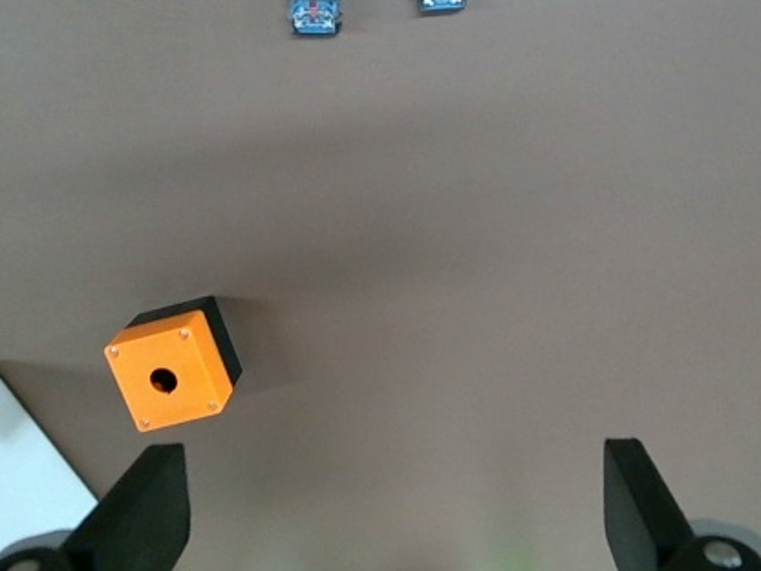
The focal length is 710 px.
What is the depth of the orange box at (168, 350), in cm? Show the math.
True span ≈ 9.4 cm
Edges: (153, 311), (195, 417)
Apparent span = √((195 − 153)² + (417 − 311)²) = 114 px
Depth = focal length × true span / apparent span = 710 × 9.4 / 114 = 58.5 cm
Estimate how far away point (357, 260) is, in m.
0.60
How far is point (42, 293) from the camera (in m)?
0.60
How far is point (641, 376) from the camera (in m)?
0.63
